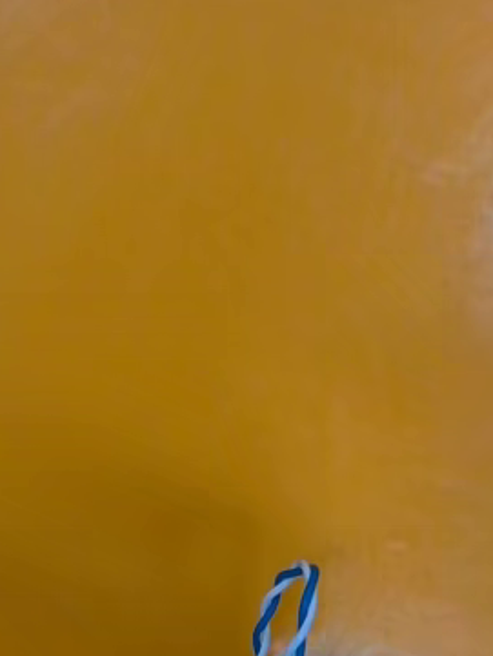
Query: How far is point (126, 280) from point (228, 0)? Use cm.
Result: Around 3.7 centimetres, point to point.
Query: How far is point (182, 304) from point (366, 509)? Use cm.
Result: Around 4.1 centimetres, point to point.
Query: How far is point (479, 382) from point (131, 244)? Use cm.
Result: Around 5.2 centimetres, point to point.
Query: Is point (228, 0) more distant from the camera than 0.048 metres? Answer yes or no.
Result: yes
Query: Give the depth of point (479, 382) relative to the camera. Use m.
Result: Depth: 0.101 metres.
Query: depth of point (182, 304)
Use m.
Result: 0.097 metres.
